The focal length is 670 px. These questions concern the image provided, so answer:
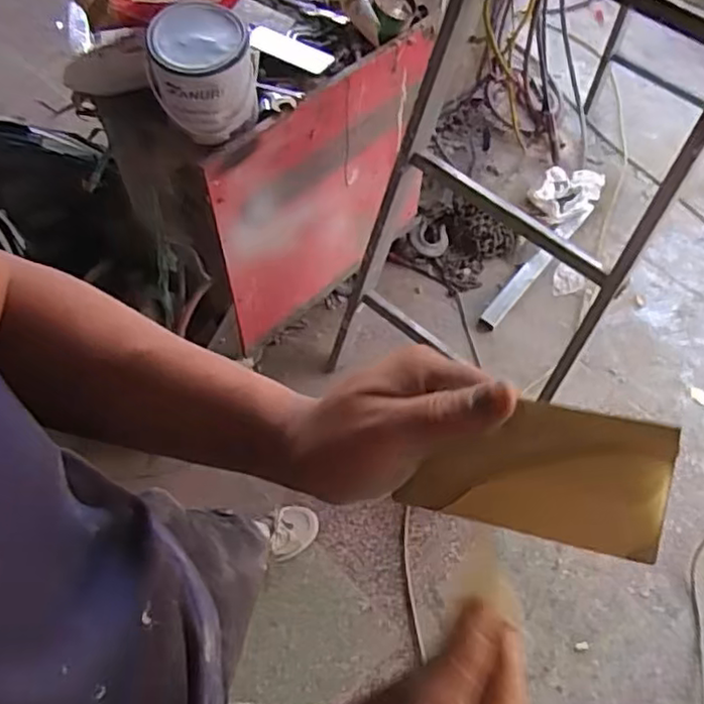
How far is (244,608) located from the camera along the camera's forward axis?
819 millimetres

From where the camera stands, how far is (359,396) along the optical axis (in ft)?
1.076

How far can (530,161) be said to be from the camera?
2.088m

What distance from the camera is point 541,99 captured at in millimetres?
2223

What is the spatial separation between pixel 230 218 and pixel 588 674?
1.161 metres

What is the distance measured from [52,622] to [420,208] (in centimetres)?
165.5

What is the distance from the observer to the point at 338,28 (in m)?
1.269

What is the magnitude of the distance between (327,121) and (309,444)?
3.362 ft

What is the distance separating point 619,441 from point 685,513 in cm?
146.9

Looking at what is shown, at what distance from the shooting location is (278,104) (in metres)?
1.138

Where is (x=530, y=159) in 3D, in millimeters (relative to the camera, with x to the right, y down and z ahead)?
(569, -616, 2080)

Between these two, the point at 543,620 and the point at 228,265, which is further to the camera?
the point at 543,620

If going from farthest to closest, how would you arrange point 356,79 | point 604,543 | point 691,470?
point 691,470
point 356,79
point 604,543

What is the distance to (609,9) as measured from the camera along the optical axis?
246.1cm

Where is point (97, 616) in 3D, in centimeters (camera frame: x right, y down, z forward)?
(-12.0, 12.5, 32.6)

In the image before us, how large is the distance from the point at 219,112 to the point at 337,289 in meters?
0.788

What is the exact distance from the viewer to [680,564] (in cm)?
150.3

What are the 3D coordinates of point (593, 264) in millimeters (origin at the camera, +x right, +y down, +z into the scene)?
(397, -144, 1076)

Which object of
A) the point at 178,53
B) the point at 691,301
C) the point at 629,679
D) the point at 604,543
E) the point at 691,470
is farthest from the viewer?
the point at 691,301

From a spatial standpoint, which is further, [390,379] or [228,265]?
[228,265]

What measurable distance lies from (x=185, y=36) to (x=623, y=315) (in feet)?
4.379

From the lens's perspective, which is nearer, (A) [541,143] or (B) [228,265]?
(B) [228,265]

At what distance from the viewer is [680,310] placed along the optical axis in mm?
1825
